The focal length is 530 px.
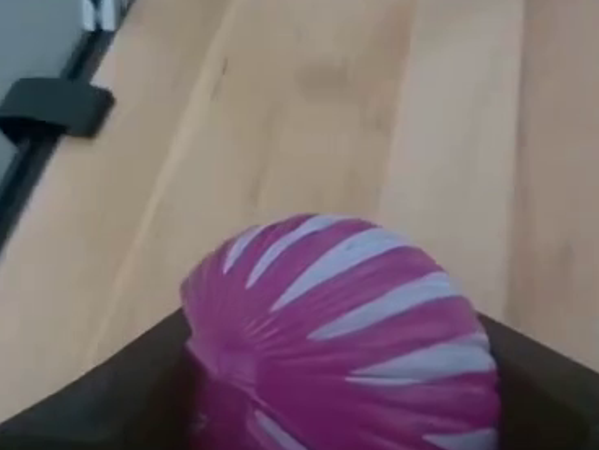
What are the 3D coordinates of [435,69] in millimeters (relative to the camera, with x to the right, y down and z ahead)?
(57, -65, 224)

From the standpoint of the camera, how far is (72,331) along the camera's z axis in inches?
7.56

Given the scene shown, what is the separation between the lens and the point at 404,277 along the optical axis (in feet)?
0.260

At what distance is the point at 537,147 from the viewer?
19.8 centimetres

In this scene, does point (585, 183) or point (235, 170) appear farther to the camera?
point (235, 170)

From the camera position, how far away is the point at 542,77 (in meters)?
0.213

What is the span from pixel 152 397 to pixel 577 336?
14.3cm

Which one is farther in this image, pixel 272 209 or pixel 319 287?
pixel 272 209

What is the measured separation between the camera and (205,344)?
0.255 ft

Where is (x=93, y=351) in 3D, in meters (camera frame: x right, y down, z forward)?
(-0.074, 0.046, 0.187)

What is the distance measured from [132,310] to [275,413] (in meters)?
0.136

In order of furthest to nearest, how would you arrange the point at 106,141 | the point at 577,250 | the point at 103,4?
1. the point at 103,4
2. the point at 106,141
3. the point at 577,250

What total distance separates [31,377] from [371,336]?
160mm

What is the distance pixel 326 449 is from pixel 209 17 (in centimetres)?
24.2

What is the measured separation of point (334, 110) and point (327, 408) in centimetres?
16.9

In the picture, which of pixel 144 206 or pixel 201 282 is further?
pixel 144 206

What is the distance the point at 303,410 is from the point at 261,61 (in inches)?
7.91

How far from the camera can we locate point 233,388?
0.072 meters

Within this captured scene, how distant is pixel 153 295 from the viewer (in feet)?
0.637

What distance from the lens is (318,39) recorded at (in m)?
0.244

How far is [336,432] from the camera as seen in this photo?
6.9cm

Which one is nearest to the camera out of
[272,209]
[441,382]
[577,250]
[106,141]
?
[441,382]

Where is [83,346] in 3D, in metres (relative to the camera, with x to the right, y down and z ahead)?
(-0.079, 0.044, 0.188)
